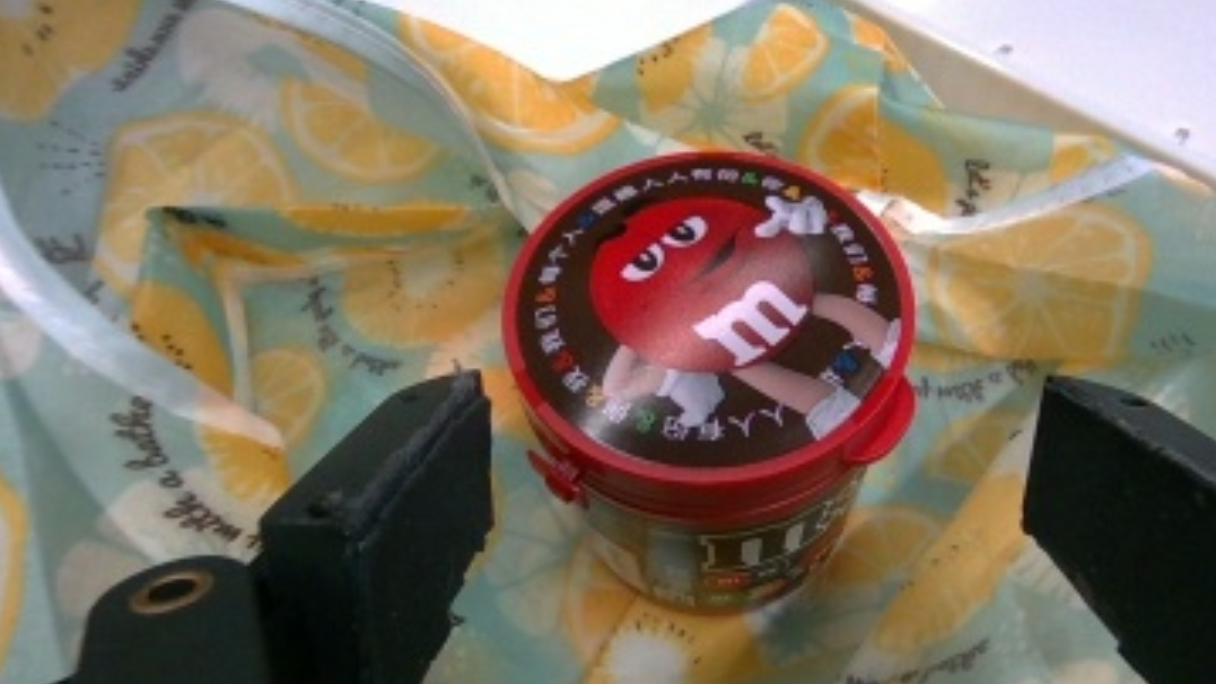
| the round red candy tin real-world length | 3.4 in |
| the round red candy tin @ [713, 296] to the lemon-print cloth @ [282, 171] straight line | 5.9 in |
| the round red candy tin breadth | 2.2 in |
